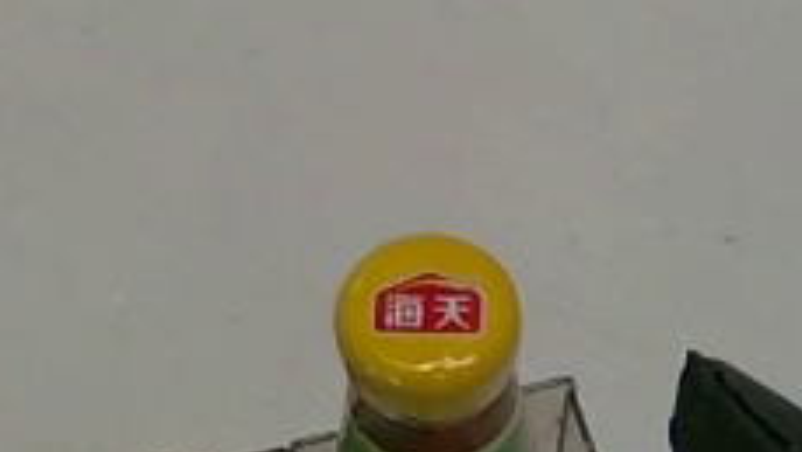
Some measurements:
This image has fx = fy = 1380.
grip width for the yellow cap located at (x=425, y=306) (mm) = 32
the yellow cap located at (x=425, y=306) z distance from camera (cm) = 24.1
